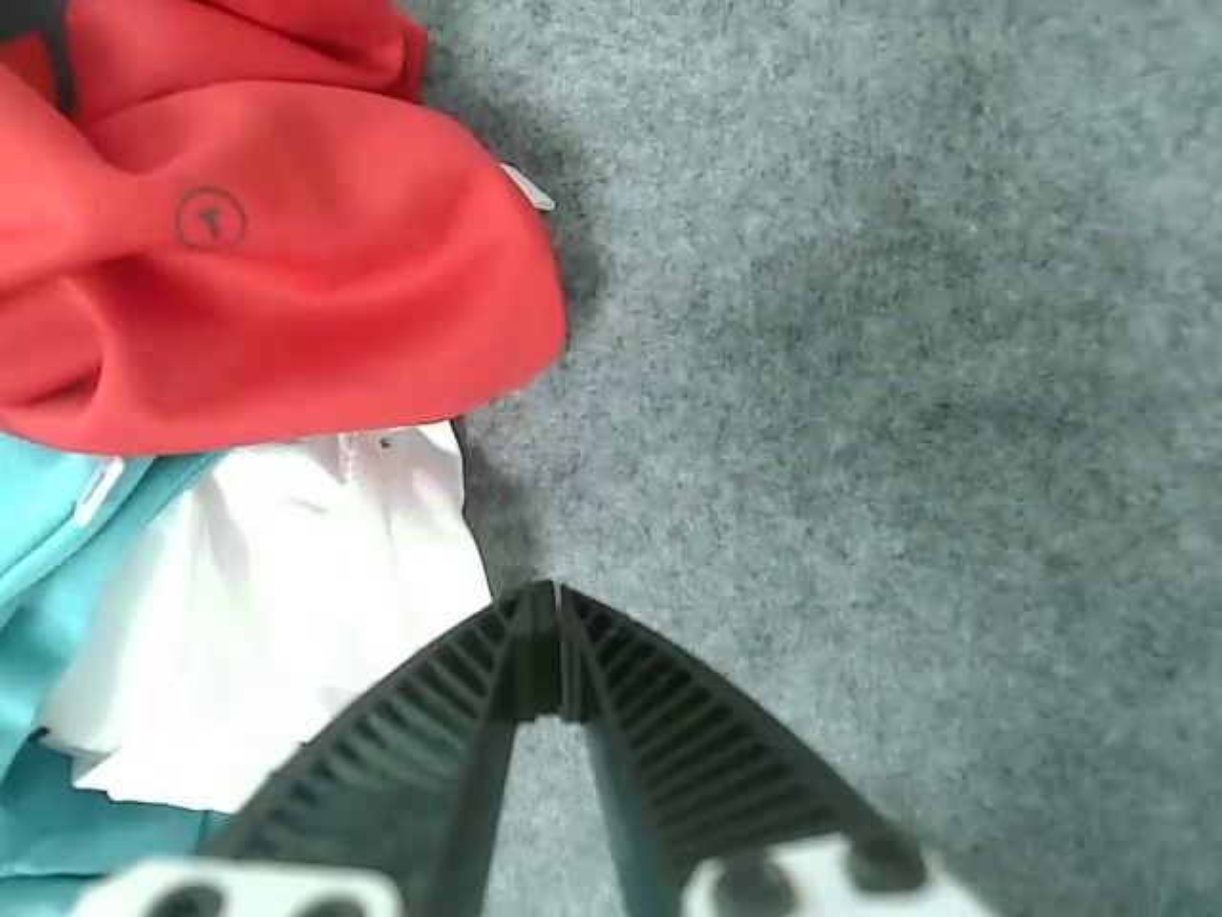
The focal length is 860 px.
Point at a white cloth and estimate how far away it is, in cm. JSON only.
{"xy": [319, 558], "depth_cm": 19.0}
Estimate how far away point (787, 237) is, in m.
0.21
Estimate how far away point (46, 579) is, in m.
0.17
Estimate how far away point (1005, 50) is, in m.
0.21
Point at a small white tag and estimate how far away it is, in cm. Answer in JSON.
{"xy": [107, 472], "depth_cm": 16.7}
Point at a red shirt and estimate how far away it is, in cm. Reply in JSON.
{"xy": [256, 249], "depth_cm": 15.0}
